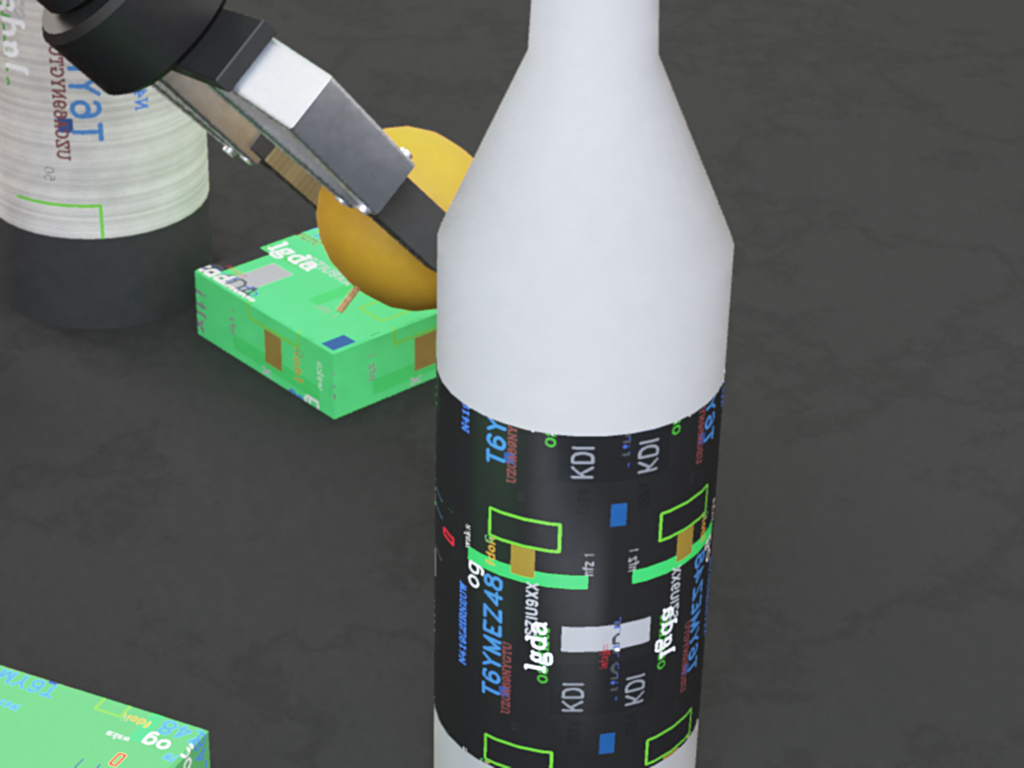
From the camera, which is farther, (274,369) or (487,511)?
(274,369)

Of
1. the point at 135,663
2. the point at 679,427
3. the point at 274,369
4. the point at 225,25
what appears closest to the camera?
the point at 679,427

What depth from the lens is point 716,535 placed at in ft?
2.75

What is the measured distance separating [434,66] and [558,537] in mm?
621

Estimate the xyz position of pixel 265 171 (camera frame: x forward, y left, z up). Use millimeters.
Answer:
(1091, 112, 96)

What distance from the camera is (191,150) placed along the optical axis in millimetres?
948

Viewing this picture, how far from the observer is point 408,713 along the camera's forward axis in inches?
29.37

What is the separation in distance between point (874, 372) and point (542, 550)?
0.35m

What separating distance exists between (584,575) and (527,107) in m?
0.12

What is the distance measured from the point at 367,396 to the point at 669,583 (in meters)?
0.29

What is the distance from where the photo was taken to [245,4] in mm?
1273

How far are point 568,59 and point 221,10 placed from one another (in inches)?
7.17

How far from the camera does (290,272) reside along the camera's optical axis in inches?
37.01

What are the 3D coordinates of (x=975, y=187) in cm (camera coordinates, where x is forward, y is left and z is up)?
(109.2, -21.0, 8.9)

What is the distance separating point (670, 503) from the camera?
0.62 m

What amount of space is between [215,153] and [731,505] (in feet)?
1.19

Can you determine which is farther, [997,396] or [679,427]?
[997,396]

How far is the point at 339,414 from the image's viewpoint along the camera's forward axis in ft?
2.95

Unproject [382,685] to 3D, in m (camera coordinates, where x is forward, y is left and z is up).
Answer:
(0.758, 0.041, -0.095)

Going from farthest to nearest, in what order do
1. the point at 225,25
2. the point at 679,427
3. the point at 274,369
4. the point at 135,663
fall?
the point at 274,369 → the point at 135,663 → the point at 225,25 → the point at 679,427

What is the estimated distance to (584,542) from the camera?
0.62 meters

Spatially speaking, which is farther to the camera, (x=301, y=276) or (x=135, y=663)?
(x=301, y=276)

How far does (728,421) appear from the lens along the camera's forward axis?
2.970 ft
